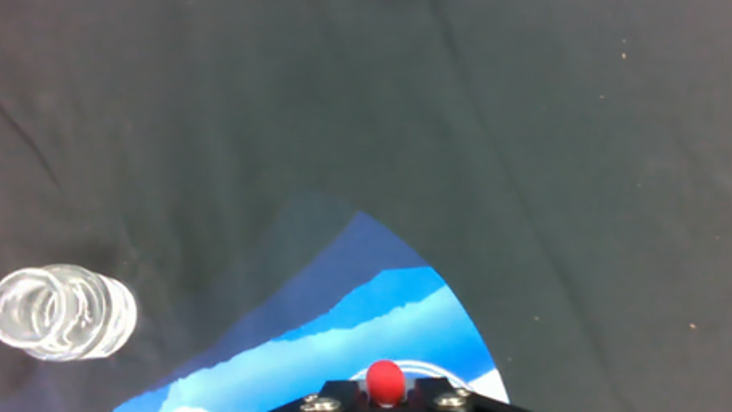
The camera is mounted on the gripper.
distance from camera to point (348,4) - 43.6 centimeters.
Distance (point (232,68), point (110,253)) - 12.7 centimeters.
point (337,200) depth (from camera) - 41.2 centimeters.
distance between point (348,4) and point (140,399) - 25.4 centimeters.
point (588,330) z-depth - 38.8 centimeters.
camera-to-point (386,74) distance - 42.6 centimeters.
